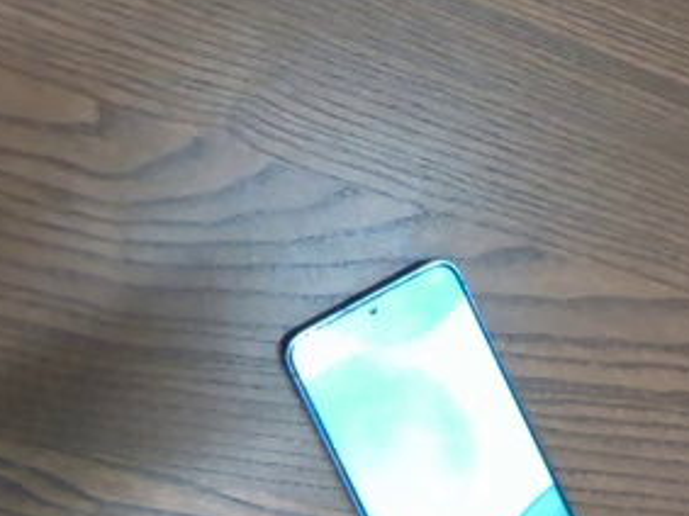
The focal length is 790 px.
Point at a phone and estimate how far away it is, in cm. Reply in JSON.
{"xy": [395, 368], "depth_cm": 29.8}
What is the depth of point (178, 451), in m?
0.284
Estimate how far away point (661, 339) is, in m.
0.337
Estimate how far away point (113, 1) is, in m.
0.294
